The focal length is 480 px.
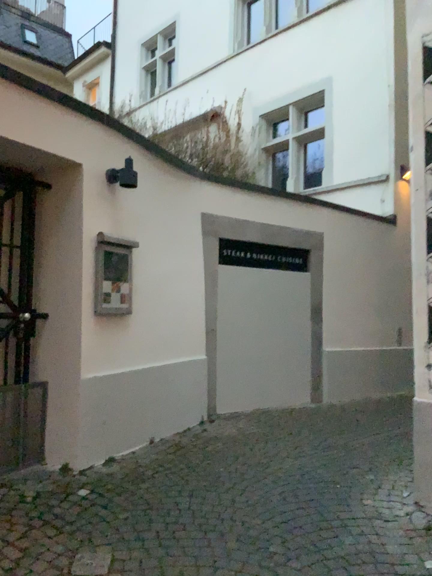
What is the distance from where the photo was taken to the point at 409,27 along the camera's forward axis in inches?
120

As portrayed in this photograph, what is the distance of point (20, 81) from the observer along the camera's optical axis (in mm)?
2947

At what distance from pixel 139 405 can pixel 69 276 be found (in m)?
1.19

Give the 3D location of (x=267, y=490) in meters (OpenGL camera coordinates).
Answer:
(0.33, -1.33, -3.06)

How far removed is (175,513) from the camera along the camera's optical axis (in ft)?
8.95

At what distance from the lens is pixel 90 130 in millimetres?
3455

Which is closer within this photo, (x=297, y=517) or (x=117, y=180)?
(x=297, y=517)

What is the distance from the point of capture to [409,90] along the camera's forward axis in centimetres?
303

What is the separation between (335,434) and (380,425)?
0.60 metres

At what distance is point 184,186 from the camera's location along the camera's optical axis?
4.68m

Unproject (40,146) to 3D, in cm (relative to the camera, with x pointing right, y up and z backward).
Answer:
(-111, 86, -307)

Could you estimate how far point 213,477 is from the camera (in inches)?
128

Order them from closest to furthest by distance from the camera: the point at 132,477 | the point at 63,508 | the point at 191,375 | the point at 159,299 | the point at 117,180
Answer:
the point at 63,508
the point at 132,477
the point at 117,180
the point at 159,299
the point at 191,375

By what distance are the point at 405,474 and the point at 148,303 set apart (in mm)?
2322

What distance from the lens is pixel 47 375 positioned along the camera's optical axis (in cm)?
342

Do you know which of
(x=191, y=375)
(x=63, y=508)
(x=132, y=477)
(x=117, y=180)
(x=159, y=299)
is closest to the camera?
(x=63, y=508)

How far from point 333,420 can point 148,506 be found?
2.67 meters

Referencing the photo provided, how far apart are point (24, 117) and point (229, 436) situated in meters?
2.97

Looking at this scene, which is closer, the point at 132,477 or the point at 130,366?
the point at 132,477

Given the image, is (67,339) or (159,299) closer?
(67,339)

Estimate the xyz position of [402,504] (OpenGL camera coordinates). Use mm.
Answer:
(1122, -1329, -2879)

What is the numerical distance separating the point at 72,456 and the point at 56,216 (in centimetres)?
169

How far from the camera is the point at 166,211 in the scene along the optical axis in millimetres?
4414
